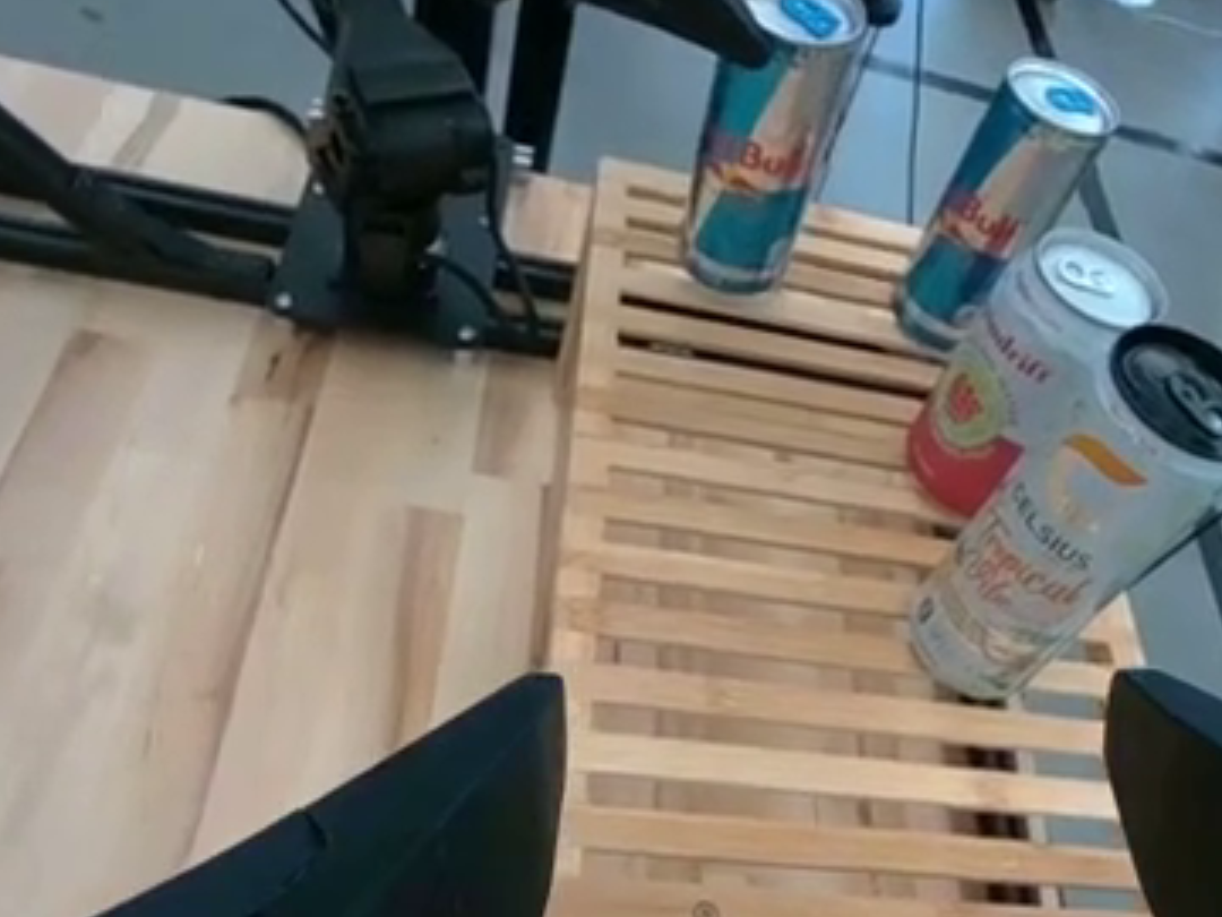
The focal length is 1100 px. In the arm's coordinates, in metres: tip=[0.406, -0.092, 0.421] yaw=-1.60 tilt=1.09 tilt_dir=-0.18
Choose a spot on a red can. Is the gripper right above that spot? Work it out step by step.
Red can: at (1081, 293)
Spot straight below the gripper: below the picture
Error right in the picture: about 0.156 m
Error up in the picture: about 0.276 m
Picture right, in the arm's axes = (cos(yaw), sin(yaw)) = (cos(-1.60), sin(-1.60)) = (-0.029, -1.000)
Picture up, in the arm's axes = (-sin(yaw), cos(yaw)) = (1.000, -0.029)
Move = error right * picture right + error up * picture up = 0.156 * (-0.029, -1.000) + 0.276 * (1.000, -0.029) = (0.271, -0.164) m
Target = tip + move = (0.406, -0.092) + (0.271, -0.164) = (0.677, -0.256) m
Distance to move = sqrt(0.271^2 + (-0.164)^2) = 0.317 m
Lined up (within 0.02 m)? 0.317 >= 0.02, so no
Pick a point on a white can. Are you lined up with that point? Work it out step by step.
White can: at (1104, 494)
Spot straight below the gripper: below the picture
Error right in the picture: about 0.140 m
Error up in the picture: about 0.169 m
Picture right, in the arm's axes = (cos(yaw), sin(yaw)) = (cos(-1.60), sin(-1.60)) = (-0.029, -1.000)
Picture up, in the arm's axes = (-sin(yaw), cos(yaw)) = (1.000, -0.029)
Move = error right * picture right + error up * picture up = 0.140 * (-0.029, -1.000) + 0.169 * (1.000, -0.029) = (0.165, -0.145) m
Target = tip + move = (0.406, -0.092) + (0.165, -0.145) = (0.571, -0.237) m
Distance to move = sqrt(0.165^2 + (-0.145)^2) = 0.220 m
Lined up (within 0.02 m)? 0.220 >= 0.02, so no
